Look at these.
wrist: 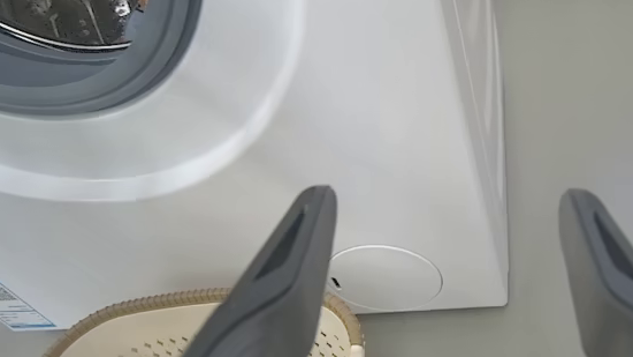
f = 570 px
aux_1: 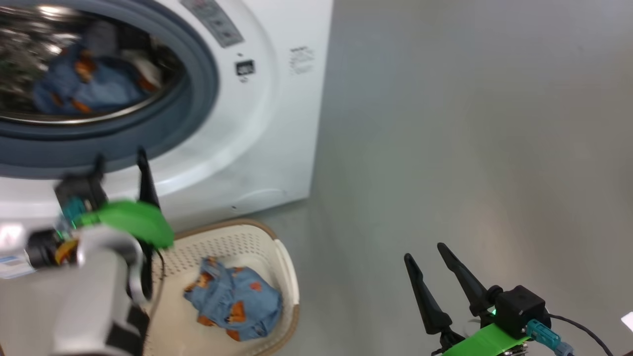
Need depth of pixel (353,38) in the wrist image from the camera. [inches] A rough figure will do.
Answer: 13 inches
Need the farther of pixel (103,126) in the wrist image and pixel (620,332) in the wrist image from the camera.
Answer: Pixel (103,126) in the wrist image
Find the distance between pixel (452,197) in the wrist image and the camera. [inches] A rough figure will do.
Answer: 16 inches
